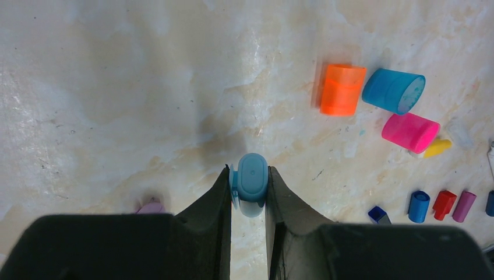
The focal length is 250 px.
What's the z-distance of the light blue pen cap @ (251, 185) from the camera (m)? Answer: 0.115 m
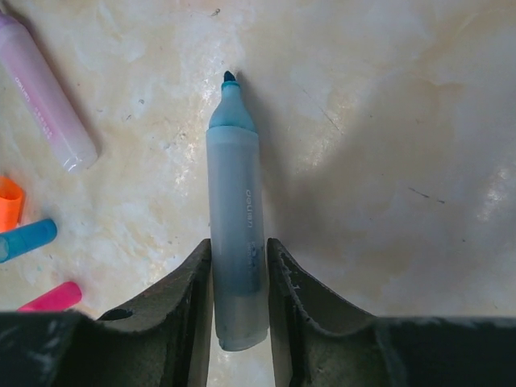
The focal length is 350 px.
What's the z-distance of the uncapped light blue pen @ (235, 161) from the camera (m)? Answer: 0.124 m
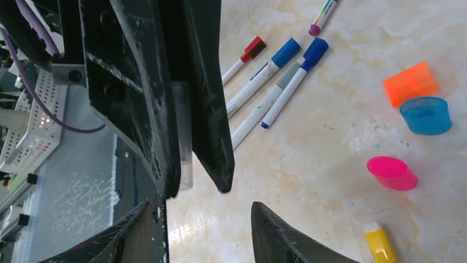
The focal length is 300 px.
What's the z-distance of the red cap @ (254, 48) from the camera (m)? Answer: 0.363 m
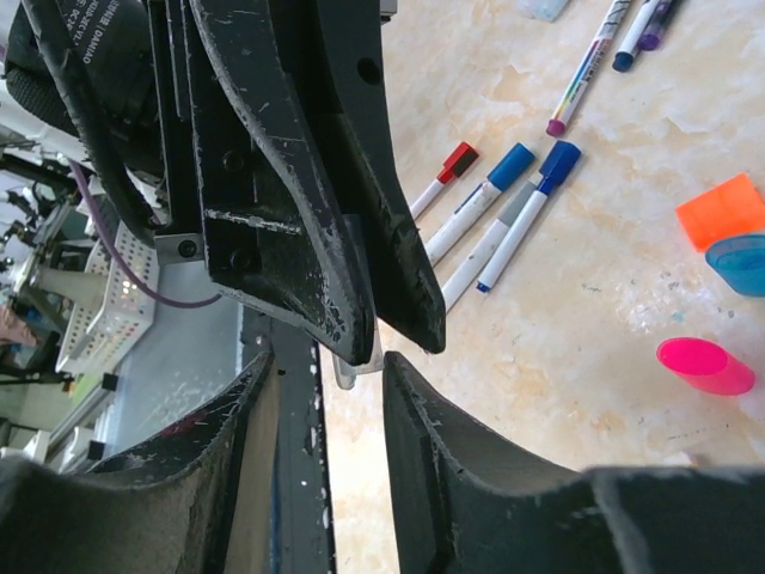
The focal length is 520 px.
What's the z-distance of the blue cap @ (756, 264) from the camera (m)? Answer: 0.198 m
